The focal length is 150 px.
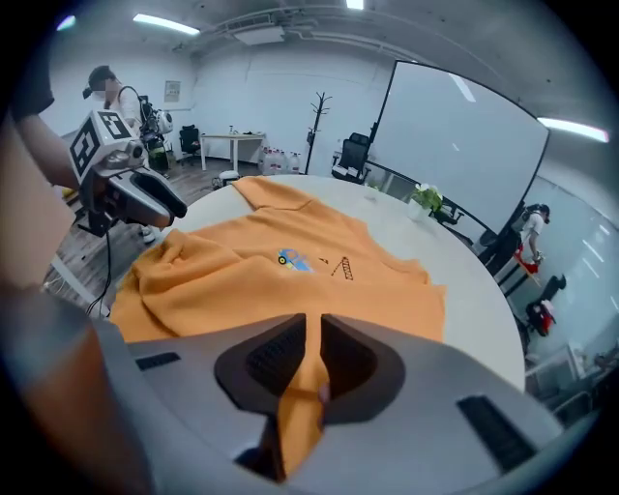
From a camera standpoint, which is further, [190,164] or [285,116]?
[190,164]

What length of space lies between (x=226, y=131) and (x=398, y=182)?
415.8 cm

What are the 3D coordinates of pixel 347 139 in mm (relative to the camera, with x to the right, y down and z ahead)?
(570, -1819, 2208)

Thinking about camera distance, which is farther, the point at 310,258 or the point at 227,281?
the point at 310,258

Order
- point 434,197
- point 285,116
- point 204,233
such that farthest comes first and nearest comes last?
point 285,116, point 434,197, point 204,233

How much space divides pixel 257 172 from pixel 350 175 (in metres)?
1.957

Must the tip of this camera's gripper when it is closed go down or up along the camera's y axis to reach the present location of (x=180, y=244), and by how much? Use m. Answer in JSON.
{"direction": "up", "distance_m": 0.052}

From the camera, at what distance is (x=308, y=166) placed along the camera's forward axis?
279.4cm

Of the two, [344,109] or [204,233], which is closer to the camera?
[204,233]

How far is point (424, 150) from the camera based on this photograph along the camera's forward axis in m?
0.762

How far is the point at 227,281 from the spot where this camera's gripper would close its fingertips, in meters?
0.096

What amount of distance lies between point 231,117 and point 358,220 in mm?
4170

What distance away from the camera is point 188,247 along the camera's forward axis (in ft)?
0.527

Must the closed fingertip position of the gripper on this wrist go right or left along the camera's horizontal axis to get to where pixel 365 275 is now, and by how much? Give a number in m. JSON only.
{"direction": "right", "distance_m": 0.086}

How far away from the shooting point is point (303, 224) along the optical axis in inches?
10.92

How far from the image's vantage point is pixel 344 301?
0.563ft

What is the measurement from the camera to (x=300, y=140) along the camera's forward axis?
257.3 cm

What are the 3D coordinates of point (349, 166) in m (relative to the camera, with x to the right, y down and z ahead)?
(0.617, -1.373, 2.397)

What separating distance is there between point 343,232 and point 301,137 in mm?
3079

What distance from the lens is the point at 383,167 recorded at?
3.298 feet

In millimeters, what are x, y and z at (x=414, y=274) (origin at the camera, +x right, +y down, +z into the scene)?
(177, 55, 228)

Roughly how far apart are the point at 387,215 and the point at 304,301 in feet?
1.424

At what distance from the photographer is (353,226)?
0.328 meters

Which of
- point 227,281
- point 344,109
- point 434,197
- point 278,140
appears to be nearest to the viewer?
point 227,281

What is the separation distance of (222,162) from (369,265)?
4.225m

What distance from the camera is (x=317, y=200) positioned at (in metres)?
0.334

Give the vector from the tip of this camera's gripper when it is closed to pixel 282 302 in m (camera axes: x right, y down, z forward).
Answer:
(-0.029, 0.013, 0.048)
